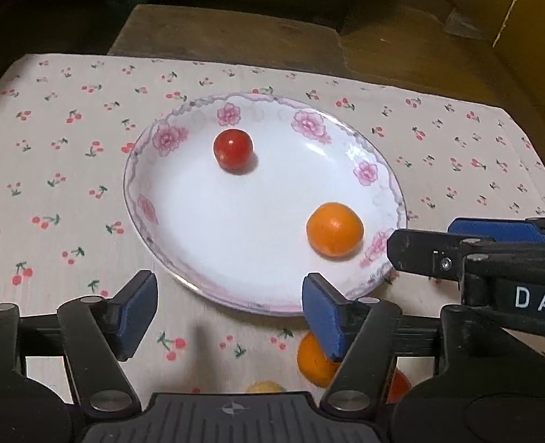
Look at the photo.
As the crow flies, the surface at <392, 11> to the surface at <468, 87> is 441 mm.
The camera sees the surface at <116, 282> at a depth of 225 mm.
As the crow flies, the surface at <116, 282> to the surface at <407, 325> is 180 mm.
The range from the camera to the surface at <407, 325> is 96 mm.
